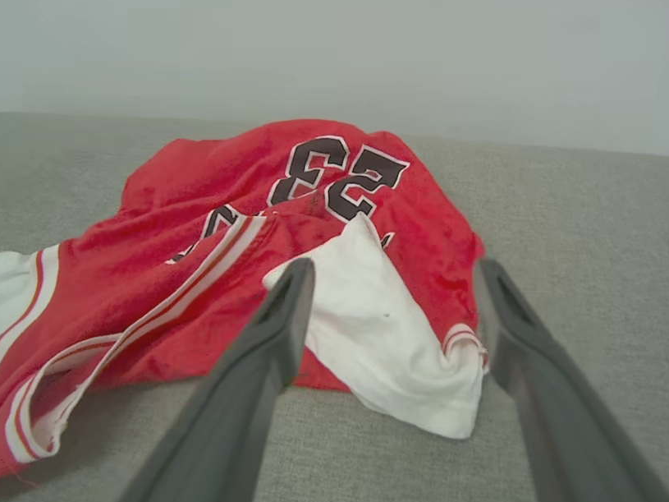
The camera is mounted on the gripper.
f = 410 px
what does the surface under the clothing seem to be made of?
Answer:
It looks like it's covered in a woven fabric.
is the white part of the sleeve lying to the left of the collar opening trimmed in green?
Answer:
no, the trim there is red
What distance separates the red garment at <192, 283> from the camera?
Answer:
0.245 meters
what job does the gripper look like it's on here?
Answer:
It looks like it's handling a crumpled jersey, probably to spread it out or fold it.
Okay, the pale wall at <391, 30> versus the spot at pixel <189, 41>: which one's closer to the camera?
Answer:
the pale wall at <391, 30>
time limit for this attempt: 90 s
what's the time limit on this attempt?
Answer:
The time limit is 90 s.
